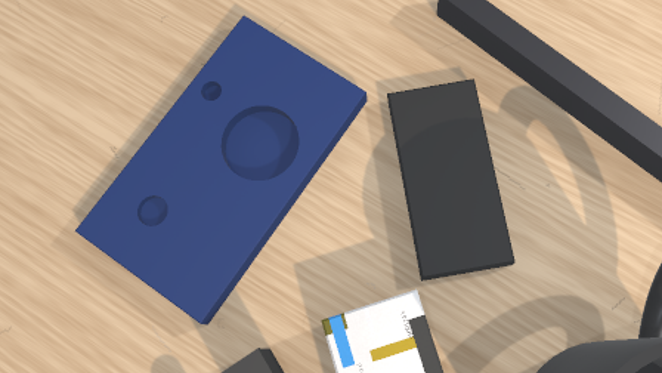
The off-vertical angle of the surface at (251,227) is 90 degrees.
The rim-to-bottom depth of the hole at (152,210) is 0.4 cm.
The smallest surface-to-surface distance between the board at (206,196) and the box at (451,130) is 0.8 cm.
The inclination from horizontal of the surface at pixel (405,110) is 0 degrees.
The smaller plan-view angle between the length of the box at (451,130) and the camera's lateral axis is 81 degrees.
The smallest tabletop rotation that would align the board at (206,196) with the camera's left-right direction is 55 degrees.
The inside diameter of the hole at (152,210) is 1.2 cm.
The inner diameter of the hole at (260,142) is 3.1 cm.
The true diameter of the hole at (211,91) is 0.8 cm.
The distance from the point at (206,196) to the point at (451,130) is 9.8 cm.
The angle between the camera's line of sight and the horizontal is 76 degrees.
